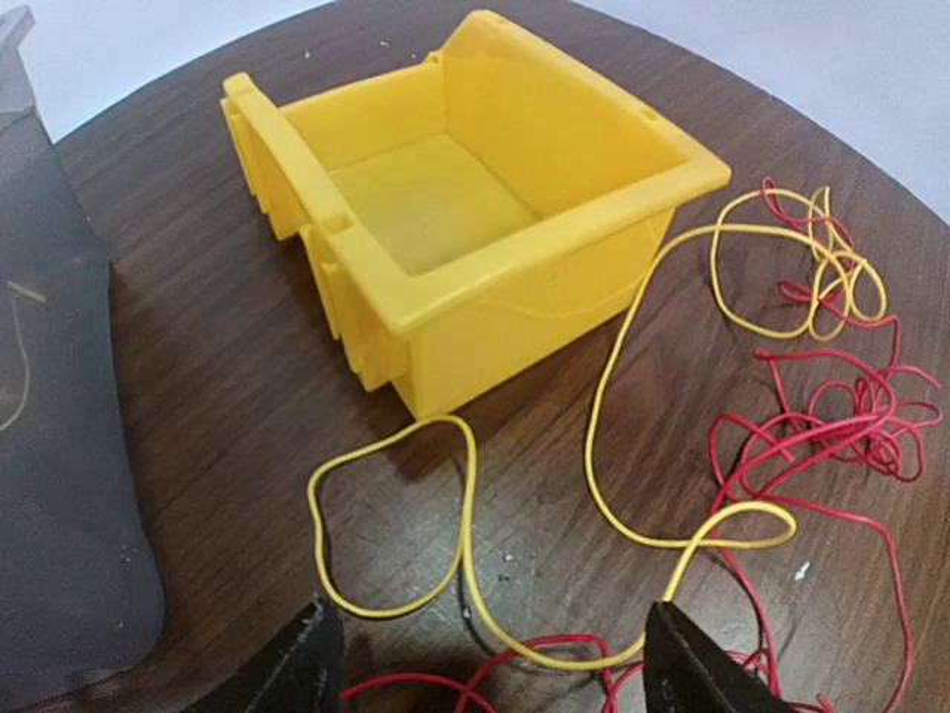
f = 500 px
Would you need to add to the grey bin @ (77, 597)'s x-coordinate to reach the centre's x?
Yes
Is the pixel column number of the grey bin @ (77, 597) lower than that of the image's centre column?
Yes
